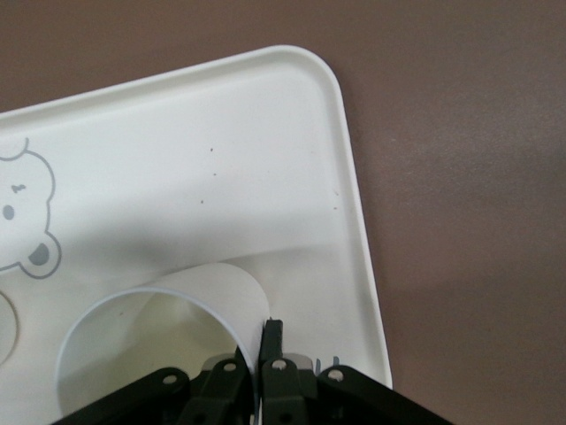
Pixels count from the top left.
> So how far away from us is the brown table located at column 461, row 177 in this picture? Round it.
7 inches
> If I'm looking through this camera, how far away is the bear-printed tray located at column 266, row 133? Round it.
8 inches
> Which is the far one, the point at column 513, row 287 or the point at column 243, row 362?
the point at column 513, row 287
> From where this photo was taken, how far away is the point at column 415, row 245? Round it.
8 inches
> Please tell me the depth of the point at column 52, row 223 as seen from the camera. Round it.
8 inches
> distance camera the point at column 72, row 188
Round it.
8 inches
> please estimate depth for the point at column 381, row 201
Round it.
8 inches
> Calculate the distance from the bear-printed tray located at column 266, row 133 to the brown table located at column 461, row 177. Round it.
4 inches
